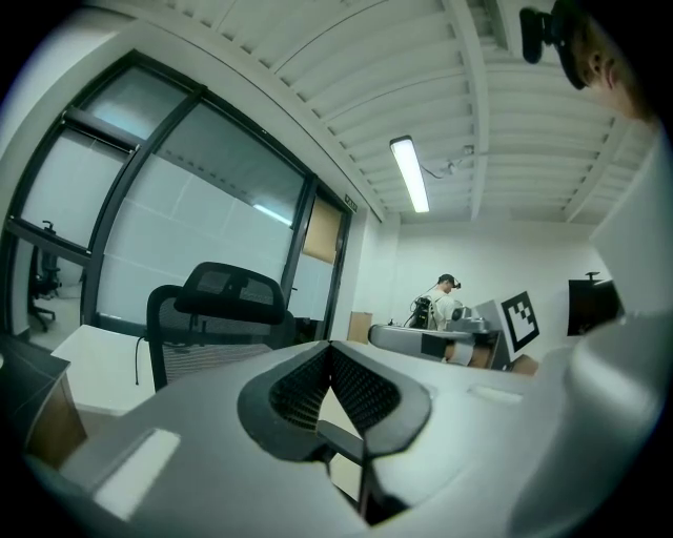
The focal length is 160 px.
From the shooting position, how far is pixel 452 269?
85.49 inches

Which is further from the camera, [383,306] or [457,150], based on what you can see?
[383,306]

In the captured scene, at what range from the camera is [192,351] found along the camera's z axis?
1.162 ft

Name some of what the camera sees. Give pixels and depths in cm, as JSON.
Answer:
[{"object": "chair", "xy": [215, 316], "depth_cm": 42.7}]

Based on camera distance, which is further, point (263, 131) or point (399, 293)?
point (399, 293)

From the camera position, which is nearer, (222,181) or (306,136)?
(222,181)

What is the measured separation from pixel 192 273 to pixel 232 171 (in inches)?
54.16

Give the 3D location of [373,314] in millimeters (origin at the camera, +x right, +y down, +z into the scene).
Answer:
(692, 787, 2515)

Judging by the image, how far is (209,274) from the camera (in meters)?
0.412

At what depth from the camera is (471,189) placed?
1.720 meters

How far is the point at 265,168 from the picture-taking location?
4.885ft

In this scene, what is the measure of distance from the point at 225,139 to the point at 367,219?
7.057ft

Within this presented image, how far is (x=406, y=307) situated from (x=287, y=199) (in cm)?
237.5

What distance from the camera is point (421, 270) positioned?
2447 millimetres

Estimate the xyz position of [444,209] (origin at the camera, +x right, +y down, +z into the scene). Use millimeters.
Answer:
(1975, -1016, 2361)

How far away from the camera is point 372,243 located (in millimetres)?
2599

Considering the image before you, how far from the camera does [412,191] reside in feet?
5.294

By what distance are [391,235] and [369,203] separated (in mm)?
740
